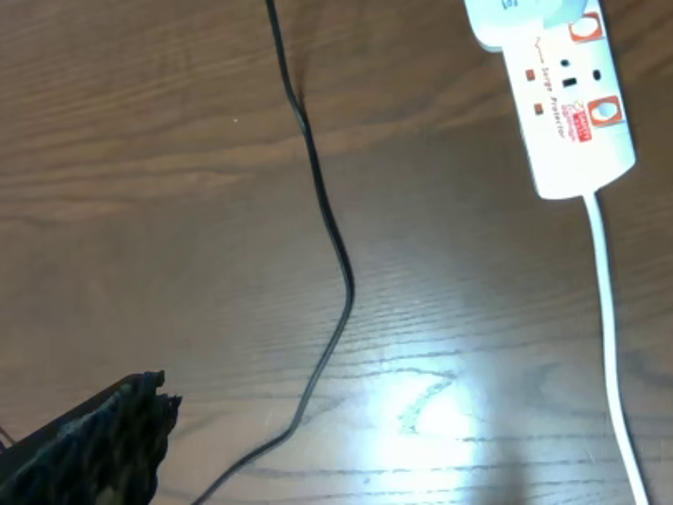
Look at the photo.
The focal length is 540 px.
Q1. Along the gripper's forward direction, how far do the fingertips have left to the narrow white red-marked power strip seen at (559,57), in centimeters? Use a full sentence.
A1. Along where the gripper points, the separation between its tips and the narrow white red-marked power strip seen at (559,57) is 27.5 centimeters.

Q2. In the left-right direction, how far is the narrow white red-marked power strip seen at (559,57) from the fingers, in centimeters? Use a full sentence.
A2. Lining my fingers up with the narrow white red-marked power strip seen at (559,57) takes a sideways move of 9.1 centimeters to the right.

